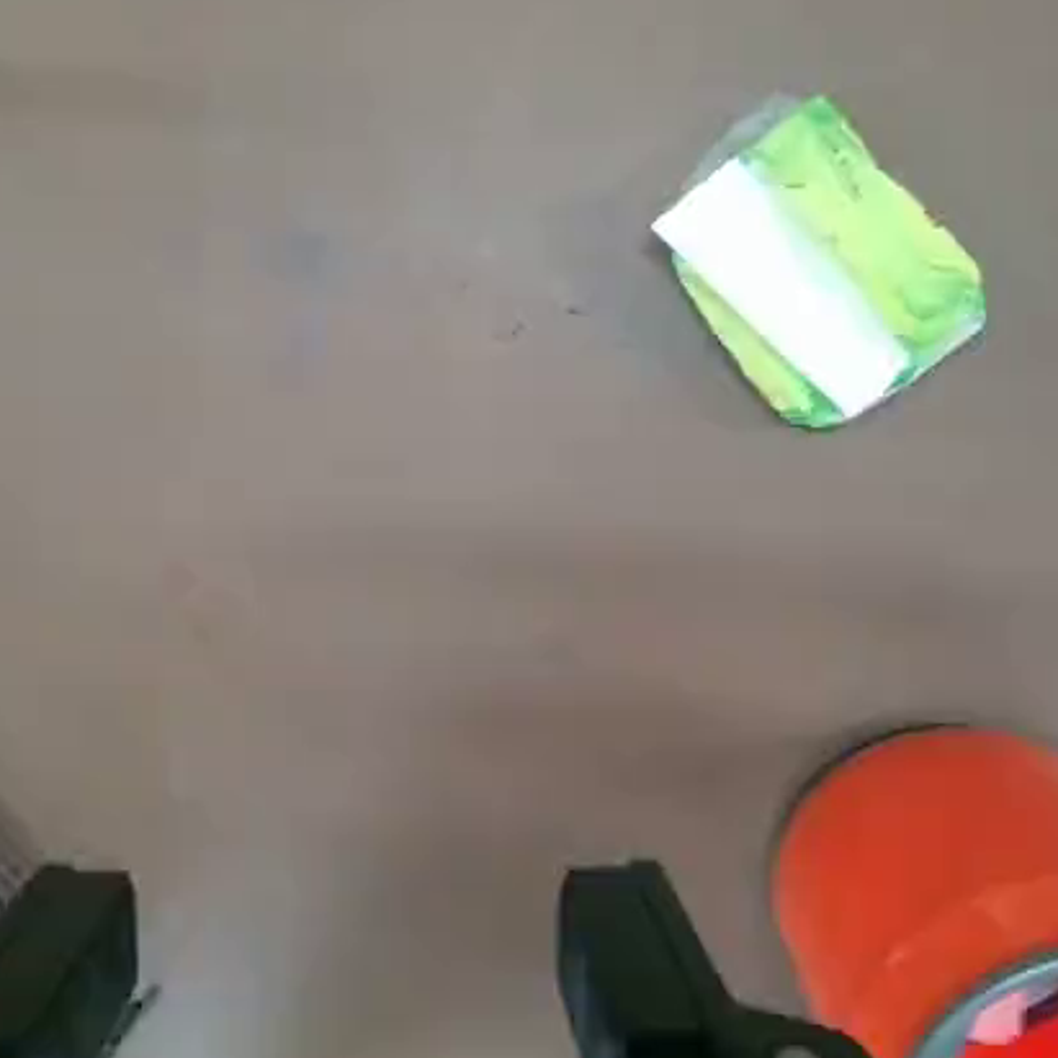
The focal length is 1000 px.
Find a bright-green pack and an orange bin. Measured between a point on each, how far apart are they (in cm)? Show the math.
Bright-green pack: at (822, 258), depth ≈ 45.5 cm
Orange bin: at (976, 899), depth ≈ 39.1 cm
Gap in the image plane ≈ 27.6 cm
Depth gap = 45.5 - 39.1 = 6.4 cm
Straight-line distance = √(gap in the image plane² + depth gap²) = √(27.6² + 6.4²) = 28.3 cm
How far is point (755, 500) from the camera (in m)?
0.536
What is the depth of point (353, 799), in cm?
61.0
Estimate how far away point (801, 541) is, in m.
0.536
